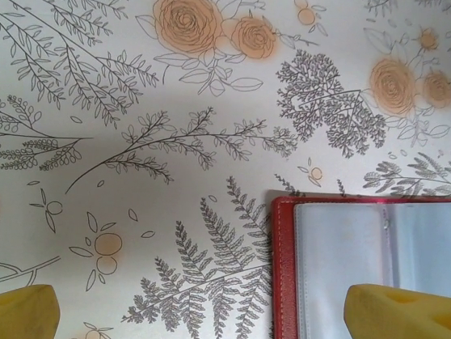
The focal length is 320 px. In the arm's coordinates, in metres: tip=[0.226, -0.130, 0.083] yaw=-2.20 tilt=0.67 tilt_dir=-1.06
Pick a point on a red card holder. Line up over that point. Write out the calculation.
Red card holder: pixel (284, 247)
Going straight down, the gripper lands at: (169, 269)
Error right in the picture ≈ 0.062 m
Error up in the picture ≈ 0.010 m
Picture right, in the arm's axes = (cos(yaw), sin(yaw)) = (cos(-2.20), sin(-2.20)) = (-0.589, -0.808)
Picture up, in the arm's axes = (-sin(yaw), cos(yaw)) = (0.808, -0.589)
Move = error right × picture right + error up × picture up = 0.062 × (-0.589, -0.808) + 0.010 × (0.808, -0.589) = (-0.028, -0.056) m
New position = tip + move = (0.226, -0.130) + (-0.028, -0.056) = (0.198, -0.186) m
Distance to move = √((-0.028)² + (-0.056)²) = 0.063 m
Lined up before moving (within 0.02 m)? 0.063 ≥ 0.02, so no
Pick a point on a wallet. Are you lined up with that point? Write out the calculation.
Wallet: pixel (335, 245)
Going straight down, the gripper lands at: (169, 269)
Error right in the picture ≈ 0.095 m
Error up in the picture ≈ 0.009 m
Picture right, in the arm's axes = (cos(yaw), sin(yaw)) = (cos(-2.20), sin(-2.20)) = (-0.589, -0.808)
Picture up, in the arm's axes = (-sin(yaw), cos(yaw)) = (0.808, -0.589)
Move = error right × picture right + error up × picture up = 0.095 × (-0.589, -0.808) + 0.009 × (0.808, -0.589) = (-0.049, -0.082) m
New position = tip + move = (0.226, -0.130) + (-0.049, -0.082) = (0.177, -0.212) m
Distance to move = √((-0.049)² + (-0.082)²) = 0.096 m
Lined up (within 0.02 m)? 0.096 ≥ 0.02, so no
